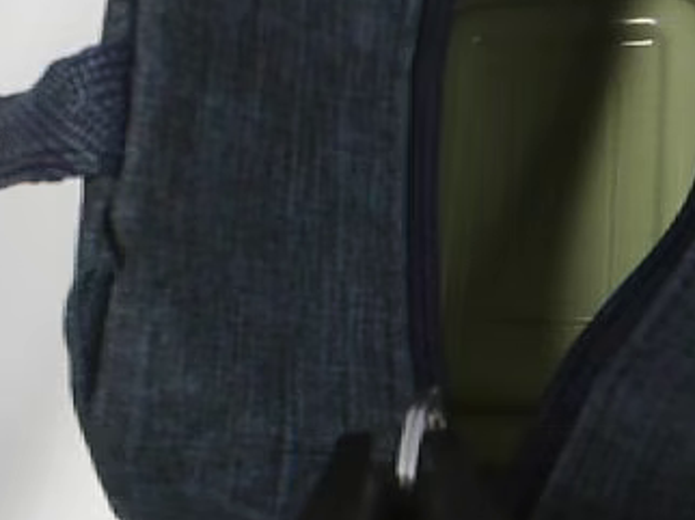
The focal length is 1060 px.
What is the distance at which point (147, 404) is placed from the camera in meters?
0.15

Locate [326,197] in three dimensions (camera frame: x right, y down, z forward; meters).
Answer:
(-0.003, -0.009, 0.155)

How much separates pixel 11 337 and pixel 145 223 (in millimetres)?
227

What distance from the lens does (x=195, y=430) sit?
0.508 feet

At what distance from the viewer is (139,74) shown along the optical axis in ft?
0.49

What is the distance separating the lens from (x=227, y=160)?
153 mm

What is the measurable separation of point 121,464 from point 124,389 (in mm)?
13

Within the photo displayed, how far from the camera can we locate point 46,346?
1.170 feet

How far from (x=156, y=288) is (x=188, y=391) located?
0.052 ft

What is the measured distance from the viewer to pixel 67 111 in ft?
0.50

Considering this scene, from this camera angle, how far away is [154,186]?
151mm

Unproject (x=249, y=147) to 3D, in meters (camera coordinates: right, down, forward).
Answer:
(-0.014, -0.016, 0.154)

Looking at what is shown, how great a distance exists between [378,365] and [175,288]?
3.1 cm

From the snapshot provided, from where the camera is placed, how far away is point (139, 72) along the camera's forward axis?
0.494 feet

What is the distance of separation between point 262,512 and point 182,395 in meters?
0.02

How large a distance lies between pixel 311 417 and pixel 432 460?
5.0 centimetres

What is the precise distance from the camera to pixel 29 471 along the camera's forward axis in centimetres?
34.9

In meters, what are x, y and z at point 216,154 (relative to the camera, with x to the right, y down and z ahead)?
(-0.019, -0.015, 0.153)
